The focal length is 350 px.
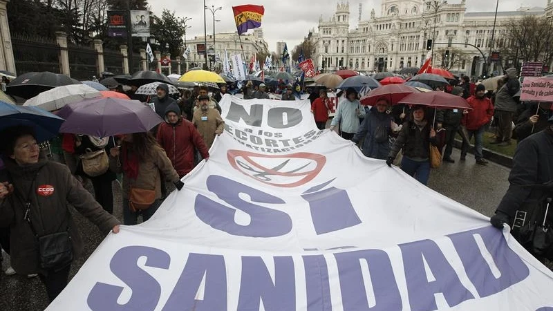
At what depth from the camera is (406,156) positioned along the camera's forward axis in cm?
529

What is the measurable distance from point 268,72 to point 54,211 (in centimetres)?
3704

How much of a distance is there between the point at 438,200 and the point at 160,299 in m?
2.87

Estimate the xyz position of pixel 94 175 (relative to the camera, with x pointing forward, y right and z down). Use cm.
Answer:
(460, -238, 26)

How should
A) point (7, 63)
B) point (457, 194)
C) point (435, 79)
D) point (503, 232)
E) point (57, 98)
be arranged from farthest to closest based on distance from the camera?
point (7, 63)
point (435, 79)
point (457, 194)
point (57, 98)
point (503, 232)

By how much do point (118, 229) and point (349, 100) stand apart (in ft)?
19.4

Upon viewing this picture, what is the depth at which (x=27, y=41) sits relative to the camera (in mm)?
18328

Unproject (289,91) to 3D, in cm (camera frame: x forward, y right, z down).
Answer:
(1246, 45, -227)

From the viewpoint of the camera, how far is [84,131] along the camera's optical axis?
3344 millimetres

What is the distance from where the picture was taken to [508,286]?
2.76 m

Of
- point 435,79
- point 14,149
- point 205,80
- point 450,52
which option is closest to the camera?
point 14,149

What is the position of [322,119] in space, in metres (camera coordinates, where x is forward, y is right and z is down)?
(10.13, 1.32, -1.03)

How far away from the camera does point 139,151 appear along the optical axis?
380 centimetres

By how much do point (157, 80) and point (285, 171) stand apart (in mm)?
5296

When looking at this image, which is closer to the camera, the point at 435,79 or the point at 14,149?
the point at 14,149

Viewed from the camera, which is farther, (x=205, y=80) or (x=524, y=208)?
(x=205, y=80)

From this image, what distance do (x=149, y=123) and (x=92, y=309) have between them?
1.79 meters

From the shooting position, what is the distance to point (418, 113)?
5004 millimetres

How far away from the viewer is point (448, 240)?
10.4 feet

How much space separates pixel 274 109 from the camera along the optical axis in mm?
9938

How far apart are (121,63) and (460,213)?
30672 millimetres

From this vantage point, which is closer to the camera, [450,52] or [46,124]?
[46,124]

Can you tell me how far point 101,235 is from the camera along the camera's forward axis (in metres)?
4.88
